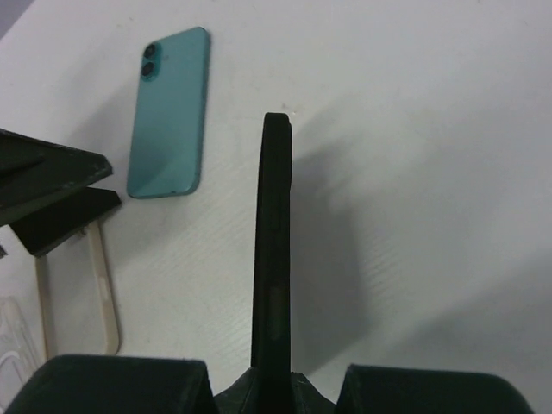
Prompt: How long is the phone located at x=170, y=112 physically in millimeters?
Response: 112 millimeters

